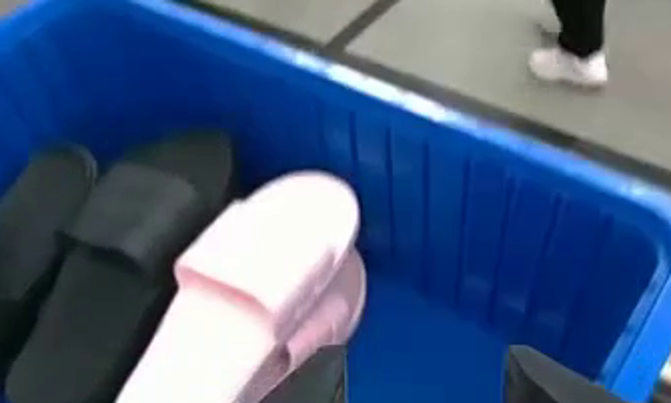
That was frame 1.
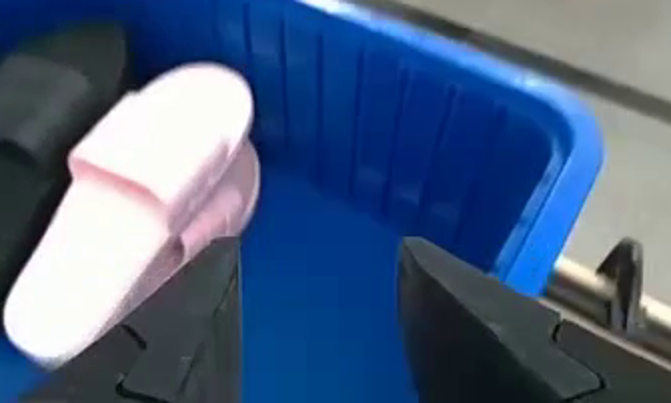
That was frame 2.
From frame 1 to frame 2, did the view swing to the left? no
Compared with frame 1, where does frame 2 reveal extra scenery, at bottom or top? bottom
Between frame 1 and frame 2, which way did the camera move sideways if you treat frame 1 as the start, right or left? right
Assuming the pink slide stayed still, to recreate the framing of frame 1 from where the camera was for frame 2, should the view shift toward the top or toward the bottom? toward the top
